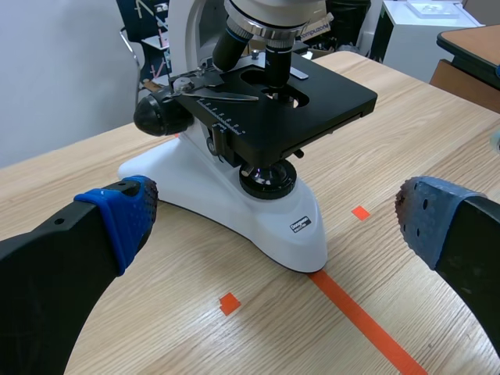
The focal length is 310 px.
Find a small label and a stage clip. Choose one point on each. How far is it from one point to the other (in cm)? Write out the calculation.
Small label: at (300, 225), depth ≈ 32.4 cm
Stage clip: at (223, 93), depth ≈ 25.8 cm
Offset in the image plane ≈ 14.0 cm
Depth offset = 32.4 − 25.8 = 6.6 cm
Total distance = √(offset in the image plane² + depth offset²) = √(14.0² + 6.6²) = 15.5 cm
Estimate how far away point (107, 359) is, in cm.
28.1
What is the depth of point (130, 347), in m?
0.288
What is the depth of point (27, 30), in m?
0.993
